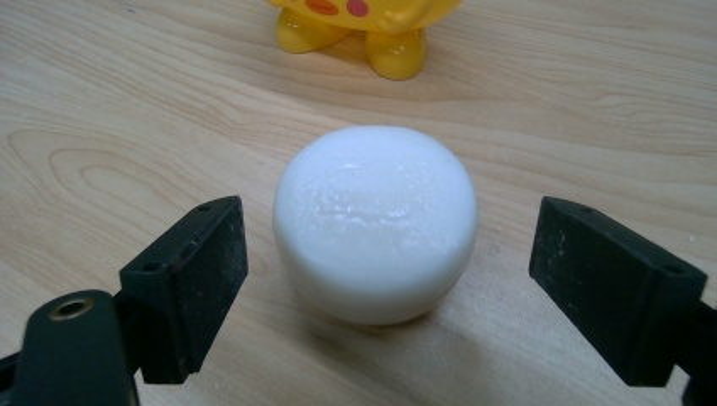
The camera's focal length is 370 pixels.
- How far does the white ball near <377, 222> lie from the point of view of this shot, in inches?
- Approximately 4.2 inches
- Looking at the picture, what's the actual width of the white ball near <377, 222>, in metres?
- Approximately 0.059 metres
